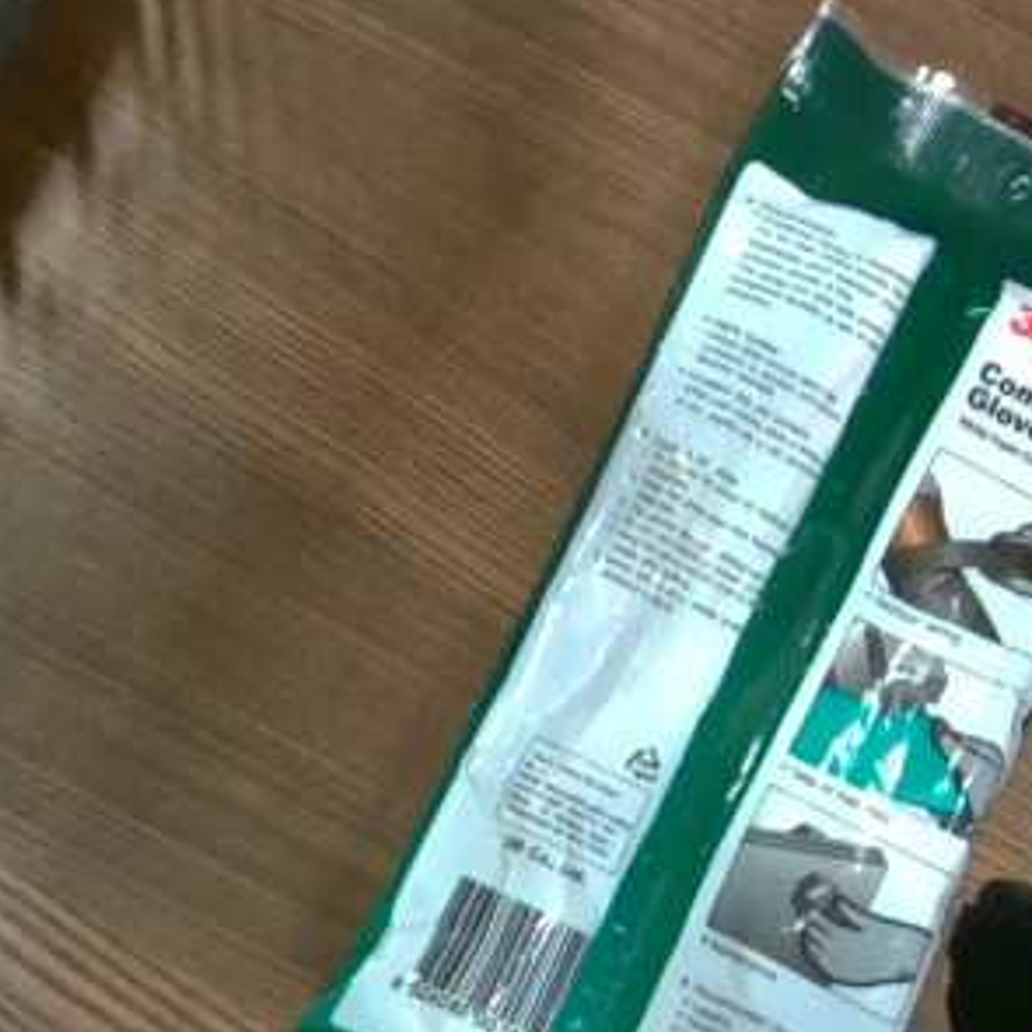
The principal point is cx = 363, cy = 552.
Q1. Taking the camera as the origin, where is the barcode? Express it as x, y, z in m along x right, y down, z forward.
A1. (0.033, 0.096, 0.268)

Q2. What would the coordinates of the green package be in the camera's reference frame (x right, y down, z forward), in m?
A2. (0.061, 0.108, 0.270)

